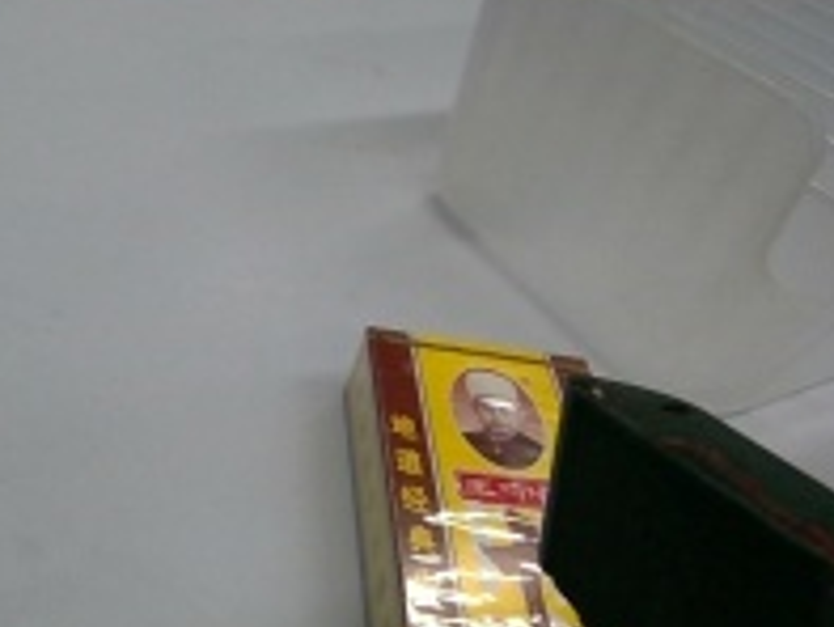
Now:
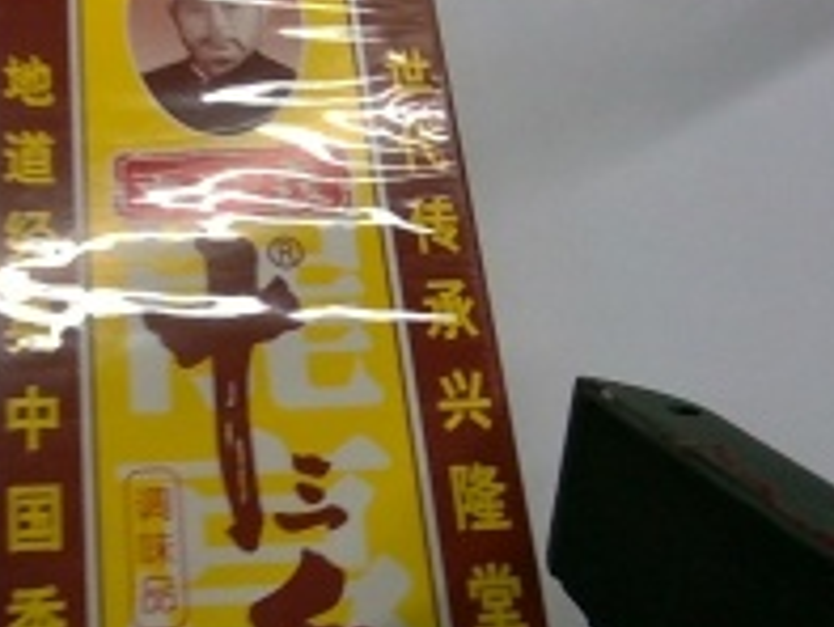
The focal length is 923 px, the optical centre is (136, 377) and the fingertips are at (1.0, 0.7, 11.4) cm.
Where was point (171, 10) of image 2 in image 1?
[473, 406]
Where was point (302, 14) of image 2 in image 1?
[542, 420]
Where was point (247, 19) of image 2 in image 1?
[513, 417]
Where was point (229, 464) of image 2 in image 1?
[537, 626]
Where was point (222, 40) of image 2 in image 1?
[501, 424]
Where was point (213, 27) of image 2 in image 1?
[496, 418]
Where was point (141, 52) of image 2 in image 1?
[460, 423]
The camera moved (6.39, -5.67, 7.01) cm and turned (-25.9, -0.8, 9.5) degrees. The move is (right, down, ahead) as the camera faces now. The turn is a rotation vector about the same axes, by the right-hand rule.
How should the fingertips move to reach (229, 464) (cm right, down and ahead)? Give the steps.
Same point in image 1: (537, 626)
Lens distortion: small
Without the rotation = (537, 626) rotated by (25.9, 0.8, -9.5) degrees = (553, 131)
Shift in y = 131 - 464 = -333 px
Pixels from centre = 131 - 377 = -246 px
Depth = (focal length * move down - pixels from centre * move ahead) / shift = (923 * (-5.67) - (-246) * 7.01) / (-333) = (-5233.41 - (-1724.46)) / (-333) = -3508.95 / (-333) = 10.5 cm
Right of the camera = (x - centre x) * depth / focal length = (229 - 136) * 10.5 / 923 = 1.1 cm
Down from the camera = (y - centre y) * depth / focal length = (464 - 377) * 10.5 / 923 = 1.0 cm
From the fingertips = (right, down, depth) - fingertips = (1.1, 1.0, 10.5) - (1.0, 0.7, 11.4) = (0.1, 0.3, -0.9) cm
If I closed now, would that point be between the fingertips? yes
